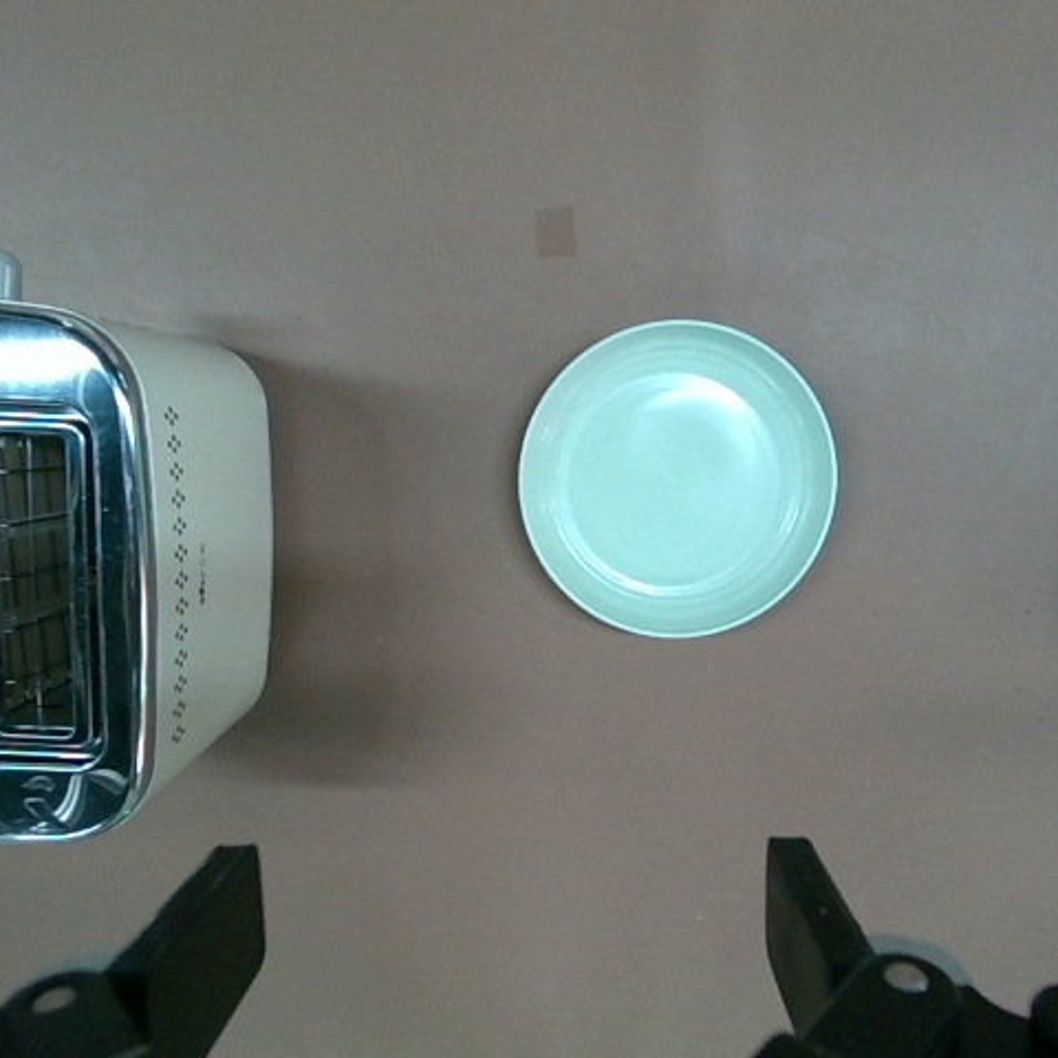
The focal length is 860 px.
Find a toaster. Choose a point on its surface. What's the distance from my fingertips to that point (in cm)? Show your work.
Where the fingertips would meet: pixel (519, 861), depth ≈ 16.4 cm
Toaster: pixel (98, 450), depth ≈ 36.9 cm
Forward = object depth - fingertip depth = 36.9 - 16.4 = 20.5 cm
Right of the fingertips ≈ -19.7 cm
Down from the fingertips ≈ -10.1 cm
Distance = √(forward² + right² + down²) = √(20.5² + (-19.7)² + (-10.1)²) = 30.2 cm
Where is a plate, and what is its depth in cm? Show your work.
Position in the image: (677, 472)
Edges: (519, 478), (836, 478)
Size in the image = 836 - 519 = 317 px
True size ≈ 19.9 cm
Depth = focal length · true size / size in the image = 860 · 19.9 / 317 = 54.0 cm
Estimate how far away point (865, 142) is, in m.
0.530
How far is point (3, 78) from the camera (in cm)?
51.8
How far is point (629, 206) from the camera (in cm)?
53.3
